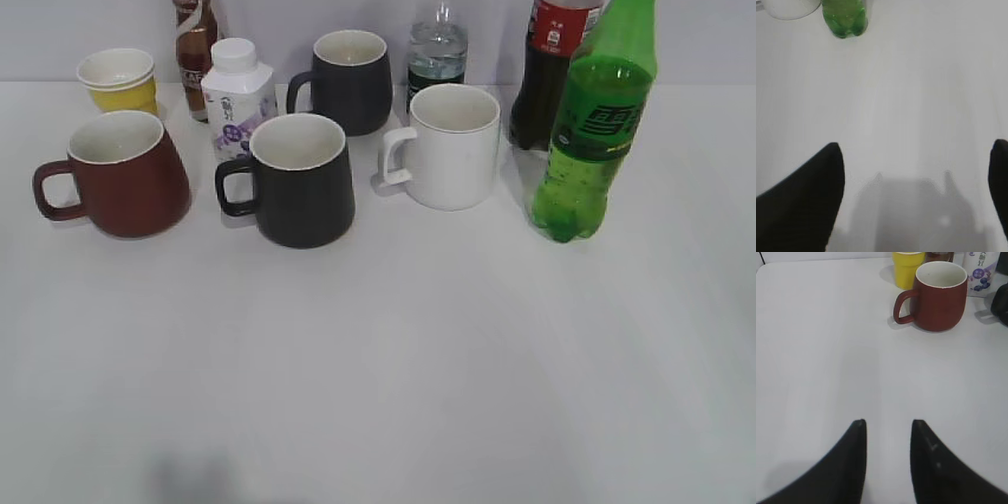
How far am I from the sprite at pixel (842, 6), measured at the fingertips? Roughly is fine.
30 cm
